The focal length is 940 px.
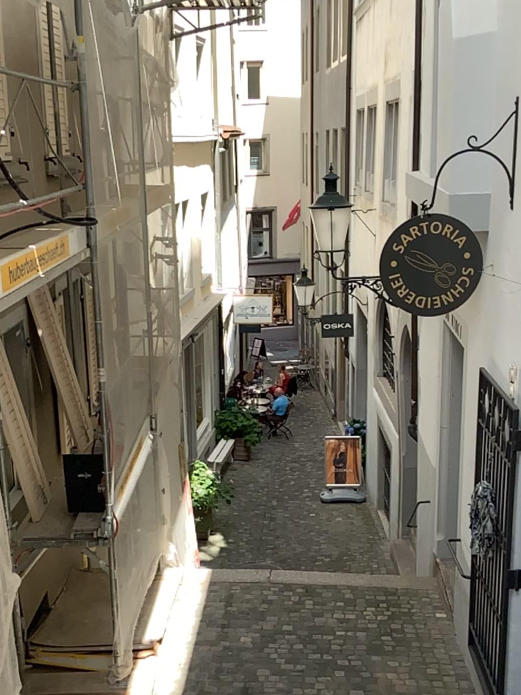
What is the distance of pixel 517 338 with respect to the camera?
4902 mm

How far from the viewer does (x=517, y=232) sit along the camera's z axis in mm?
4918

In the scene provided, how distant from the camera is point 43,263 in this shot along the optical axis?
4.73 metres

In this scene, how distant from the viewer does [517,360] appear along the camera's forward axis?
4.91m
